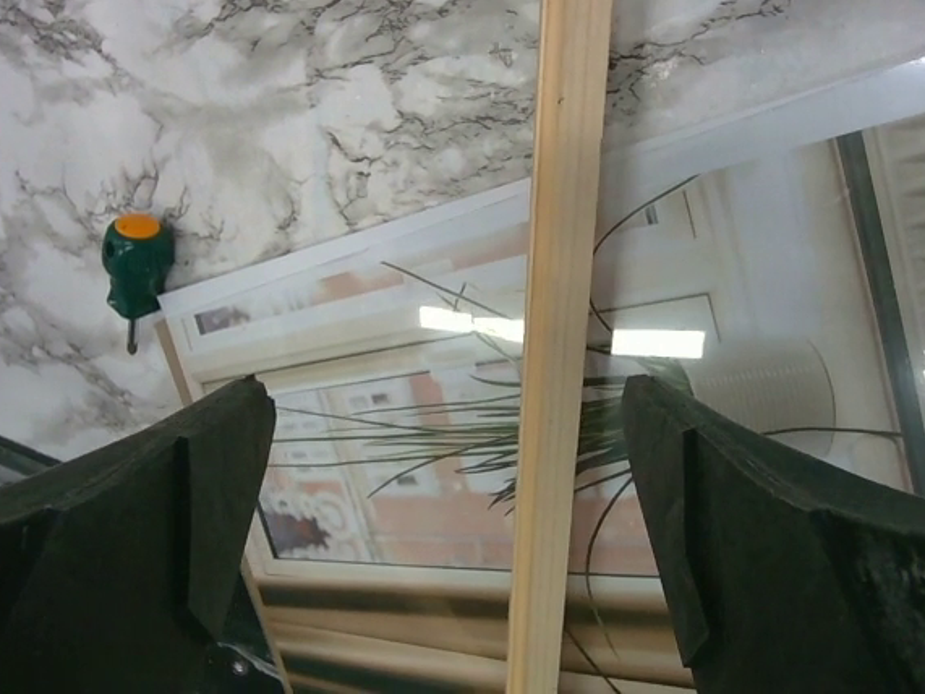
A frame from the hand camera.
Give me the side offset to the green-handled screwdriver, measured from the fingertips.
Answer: For the fingers to line up with the green-handled screwdriver, the hand should shift 170 mm left.
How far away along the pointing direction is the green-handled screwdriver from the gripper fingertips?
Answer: Projected onto the approach axis, the distance from the fingertips to the green-handled screwdriver comes to 164 mm.
